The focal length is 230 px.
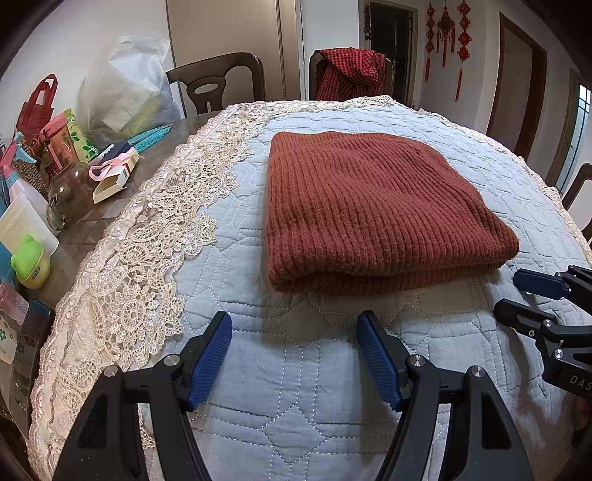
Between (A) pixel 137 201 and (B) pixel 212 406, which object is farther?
(A) pixel 137 201

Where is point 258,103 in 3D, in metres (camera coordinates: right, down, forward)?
(-0.089, -0.394, 0.496)

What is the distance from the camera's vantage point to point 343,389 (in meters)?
0.095

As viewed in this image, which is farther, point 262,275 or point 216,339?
point 262,275

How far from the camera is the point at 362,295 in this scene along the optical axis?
128 millimetres

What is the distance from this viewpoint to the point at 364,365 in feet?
0.335

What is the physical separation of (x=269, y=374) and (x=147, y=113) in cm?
72.1

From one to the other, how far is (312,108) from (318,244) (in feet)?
1.423

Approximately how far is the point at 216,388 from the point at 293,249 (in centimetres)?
8.0

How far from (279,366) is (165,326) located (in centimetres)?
7.2

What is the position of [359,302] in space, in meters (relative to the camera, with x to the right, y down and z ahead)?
(0.039, 0.028, 0.126)

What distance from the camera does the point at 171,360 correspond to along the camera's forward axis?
0.235 ft

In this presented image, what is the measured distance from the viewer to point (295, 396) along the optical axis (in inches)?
3.69

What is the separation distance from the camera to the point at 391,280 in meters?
0.122

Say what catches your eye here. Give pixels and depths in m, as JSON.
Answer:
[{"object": "pink ribbon", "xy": [111, 164], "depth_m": 0.277}]

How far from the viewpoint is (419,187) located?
0.137 metres

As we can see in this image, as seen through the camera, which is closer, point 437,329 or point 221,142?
point 437,329

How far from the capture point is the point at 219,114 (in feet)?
1.510
